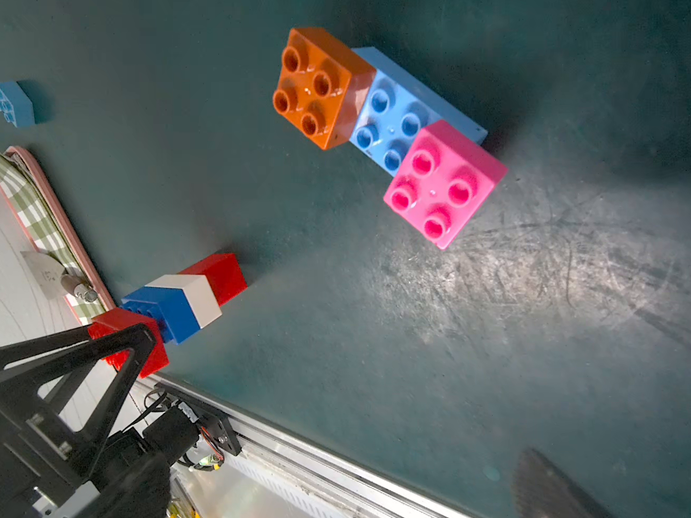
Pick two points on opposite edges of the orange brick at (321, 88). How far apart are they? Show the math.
Actual span ≈ 3.7 cm
Edges: (280, 72), (362, 104)
Apparent span = √((362 - 280)² + (104 - 72)²) = 88 px
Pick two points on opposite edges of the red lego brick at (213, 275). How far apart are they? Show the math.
Actual span ≈ 3.8 cm
Edges: (204, 259), (227, 301)
Apparent span = √((227 - 204)² + (301 - 259)²) = 48 px
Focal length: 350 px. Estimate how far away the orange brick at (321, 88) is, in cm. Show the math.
Distance = focal length · actual span / apparent span = 350 · 3.7 / 88 = 14.7 cm
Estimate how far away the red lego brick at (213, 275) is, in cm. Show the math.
Distance = focal length · actual span / apparent span = 350 · 3.8 / 48 = 27.7 cm
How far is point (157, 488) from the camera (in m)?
0.093
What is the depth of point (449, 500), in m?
0.266
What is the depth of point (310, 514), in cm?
43.5
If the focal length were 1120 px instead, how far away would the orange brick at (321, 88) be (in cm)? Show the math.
Distance = focal length · actual span / apparent span = 1120 · 3.7 / 88 = 47.1 cm
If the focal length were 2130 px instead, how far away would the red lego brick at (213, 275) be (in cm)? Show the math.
Distance = focal length · actual span / apparent span = 2130 · 3.8 / 48 = 168.6 cm
